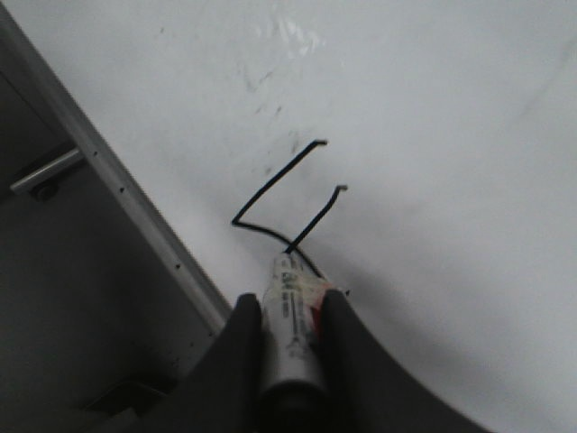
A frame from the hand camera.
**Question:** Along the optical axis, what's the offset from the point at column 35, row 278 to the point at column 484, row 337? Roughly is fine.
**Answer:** approx. -102 cm

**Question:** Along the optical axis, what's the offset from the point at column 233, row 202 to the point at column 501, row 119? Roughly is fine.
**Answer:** approx. -7 cm

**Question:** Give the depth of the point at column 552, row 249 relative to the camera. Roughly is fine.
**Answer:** approx. 15 cm

